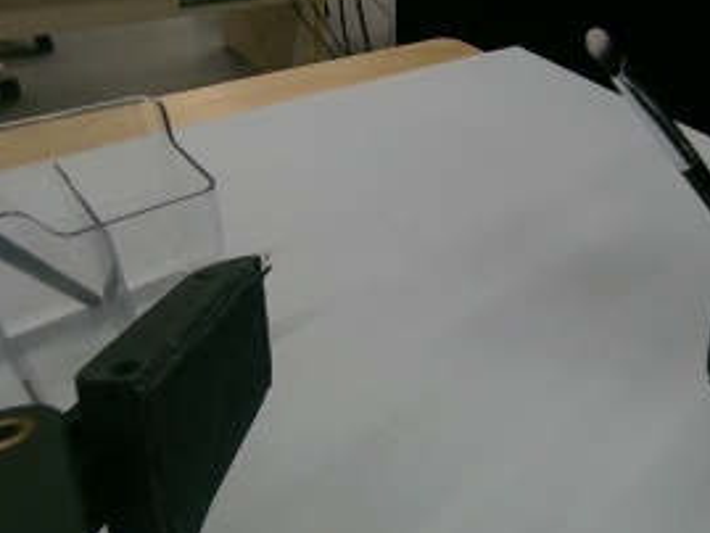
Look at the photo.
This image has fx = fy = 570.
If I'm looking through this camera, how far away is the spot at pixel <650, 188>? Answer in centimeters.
40.5 cm.

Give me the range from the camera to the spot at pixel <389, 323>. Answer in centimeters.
29.9 cm.

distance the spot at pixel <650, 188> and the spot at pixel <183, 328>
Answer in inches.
16.3 in.

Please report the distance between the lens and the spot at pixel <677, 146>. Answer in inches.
6.6 in.

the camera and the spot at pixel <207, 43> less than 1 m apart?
No.

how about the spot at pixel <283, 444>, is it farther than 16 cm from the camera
Yes.

